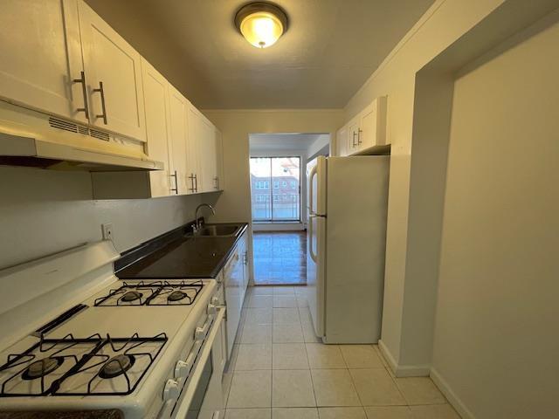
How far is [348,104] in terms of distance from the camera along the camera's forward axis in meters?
2.87

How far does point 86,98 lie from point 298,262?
3898 mm

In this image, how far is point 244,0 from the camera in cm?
127

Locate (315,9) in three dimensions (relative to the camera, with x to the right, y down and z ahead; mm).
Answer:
(208, -1149, 1335)

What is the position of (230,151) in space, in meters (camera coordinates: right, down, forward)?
(-0.67, -0.78, 3.14)

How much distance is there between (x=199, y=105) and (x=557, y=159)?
3.07m

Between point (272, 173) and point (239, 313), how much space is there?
5250mm

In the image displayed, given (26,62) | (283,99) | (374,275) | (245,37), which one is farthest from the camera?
(283,99)

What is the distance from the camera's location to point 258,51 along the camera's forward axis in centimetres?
175

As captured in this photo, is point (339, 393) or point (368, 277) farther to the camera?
point (368, 277)

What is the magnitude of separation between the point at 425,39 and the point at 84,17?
1738 millimetres

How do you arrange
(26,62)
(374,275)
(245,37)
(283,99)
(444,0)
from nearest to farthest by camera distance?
(26,62) < (444,0) < (245,37) < (374,275) < (283,99)

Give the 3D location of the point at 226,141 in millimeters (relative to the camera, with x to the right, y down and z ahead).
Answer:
(-708, -908, 3123)

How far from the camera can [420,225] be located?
1638mm

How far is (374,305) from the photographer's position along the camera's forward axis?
6.96 feet

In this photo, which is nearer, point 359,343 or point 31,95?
point 31,95

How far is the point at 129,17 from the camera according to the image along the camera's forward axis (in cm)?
136

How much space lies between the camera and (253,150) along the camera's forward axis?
6.81m

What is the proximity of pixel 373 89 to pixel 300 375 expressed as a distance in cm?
254

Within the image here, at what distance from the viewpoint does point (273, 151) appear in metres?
6.86

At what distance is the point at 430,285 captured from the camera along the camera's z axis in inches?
66.8

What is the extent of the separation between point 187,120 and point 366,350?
2564mm

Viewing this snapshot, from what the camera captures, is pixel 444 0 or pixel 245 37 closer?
pixel 444 0
